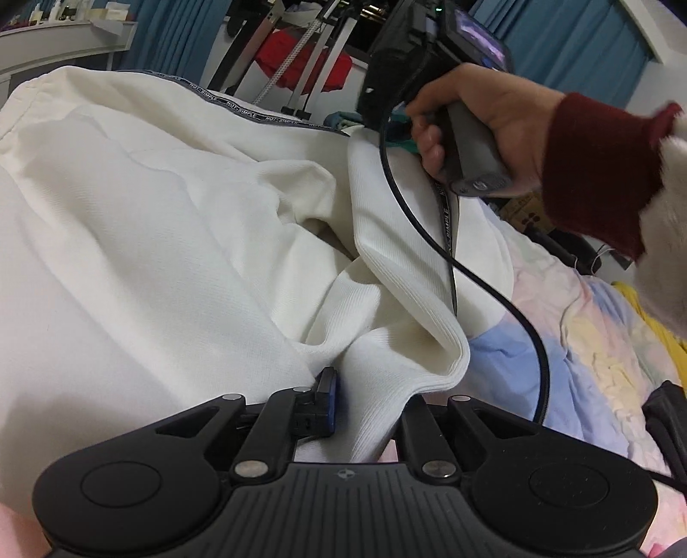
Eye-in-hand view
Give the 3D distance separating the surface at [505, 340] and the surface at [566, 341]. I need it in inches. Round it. about 10 inches
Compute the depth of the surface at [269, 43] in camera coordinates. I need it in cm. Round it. about 93 centimetres
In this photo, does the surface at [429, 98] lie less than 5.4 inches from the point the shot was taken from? no
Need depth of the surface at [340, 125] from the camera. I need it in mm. about 1367 millimetres
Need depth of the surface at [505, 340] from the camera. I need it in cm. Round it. about 35 centimetres
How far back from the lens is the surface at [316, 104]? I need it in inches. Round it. about 57 inches
